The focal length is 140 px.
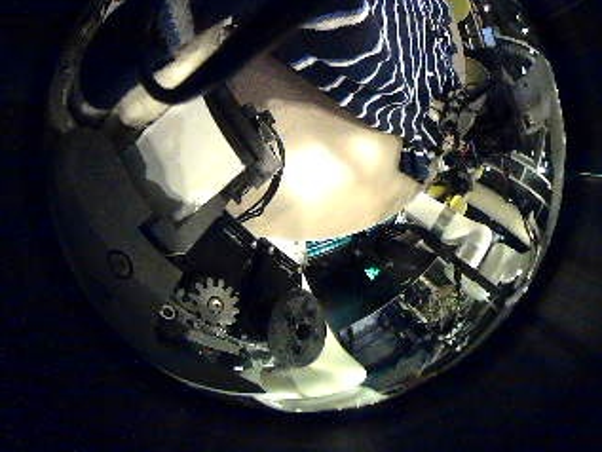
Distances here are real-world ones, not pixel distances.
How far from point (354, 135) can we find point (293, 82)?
9.4 cm

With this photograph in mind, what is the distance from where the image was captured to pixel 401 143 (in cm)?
17.4

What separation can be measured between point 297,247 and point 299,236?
0.111m

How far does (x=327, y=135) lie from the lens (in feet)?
0.420

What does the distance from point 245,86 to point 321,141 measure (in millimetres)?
94

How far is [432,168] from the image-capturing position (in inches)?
10.51

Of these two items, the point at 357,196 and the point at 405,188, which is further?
the point at 405,188

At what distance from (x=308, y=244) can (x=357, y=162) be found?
23.5 cm

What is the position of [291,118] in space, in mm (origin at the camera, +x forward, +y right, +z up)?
(105, -10, 94)

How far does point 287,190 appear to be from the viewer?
0.535 feet

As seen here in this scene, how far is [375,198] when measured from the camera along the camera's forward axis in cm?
23.4

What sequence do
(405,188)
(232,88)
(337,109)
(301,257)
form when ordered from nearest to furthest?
(232,88) → (337,109) → (405,188) → (301,257)

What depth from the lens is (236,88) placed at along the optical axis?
0.072 metres

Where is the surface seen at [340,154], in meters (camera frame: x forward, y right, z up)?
(0.150, 0.048, 0.079)

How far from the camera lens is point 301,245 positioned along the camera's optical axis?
0.337 meters

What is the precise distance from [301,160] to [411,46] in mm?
243

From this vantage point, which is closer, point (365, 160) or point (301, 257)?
point (365, 160)

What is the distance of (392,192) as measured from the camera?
24.7 centimetres

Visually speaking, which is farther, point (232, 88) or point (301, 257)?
point (301, 257)

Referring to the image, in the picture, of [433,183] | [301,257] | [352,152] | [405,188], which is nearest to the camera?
[352,152]

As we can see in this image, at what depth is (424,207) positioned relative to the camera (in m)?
0.368

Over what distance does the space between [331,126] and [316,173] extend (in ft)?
0.188

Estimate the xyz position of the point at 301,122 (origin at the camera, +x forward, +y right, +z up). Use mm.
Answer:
(110, 0, 94)
